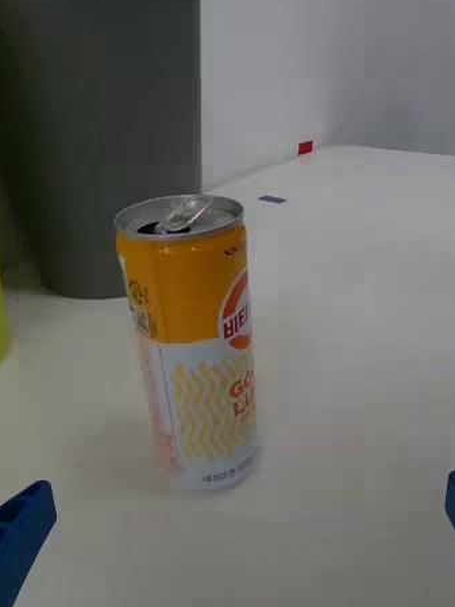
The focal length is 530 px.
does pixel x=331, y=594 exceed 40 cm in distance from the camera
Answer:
No.
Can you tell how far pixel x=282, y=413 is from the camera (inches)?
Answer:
12.1 in.
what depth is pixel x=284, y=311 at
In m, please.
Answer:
About 0.419 m from the camera.
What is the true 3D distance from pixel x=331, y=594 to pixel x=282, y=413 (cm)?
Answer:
My estimate is 11.7 cm.
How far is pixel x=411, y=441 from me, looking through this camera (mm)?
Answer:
I'd estimate 278 mm.
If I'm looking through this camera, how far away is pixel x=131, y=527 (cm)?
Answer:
About 24.2 cm.
